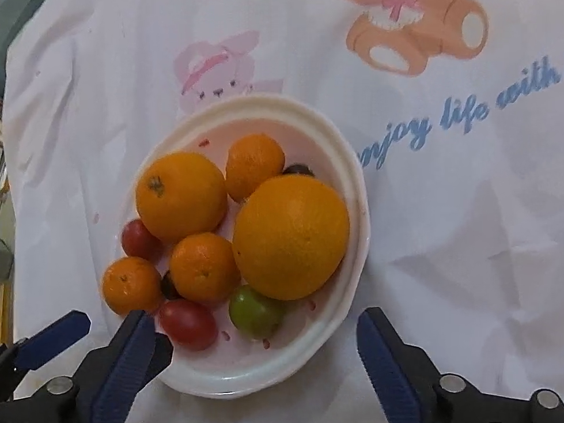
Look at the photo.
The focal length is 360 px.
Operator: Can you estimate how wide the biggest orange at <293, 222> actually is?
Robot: about 2.1 inches
